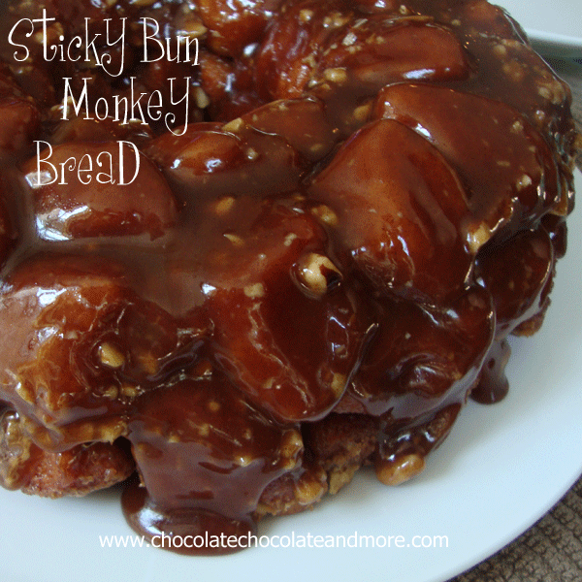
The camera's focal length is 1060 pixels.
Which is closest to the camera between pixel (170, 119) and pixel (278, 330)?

Pixel (278, 330)

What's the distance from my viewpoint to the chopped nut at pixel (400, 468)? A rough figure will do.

256 mm

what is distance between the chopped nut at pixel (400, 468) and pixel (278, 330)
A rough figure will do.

54 mm

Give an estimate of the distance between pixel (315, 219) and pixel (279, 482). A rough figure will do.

63 mm

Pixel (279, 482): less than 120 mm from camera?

No

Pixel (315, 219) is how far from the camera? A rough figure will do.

232 mm

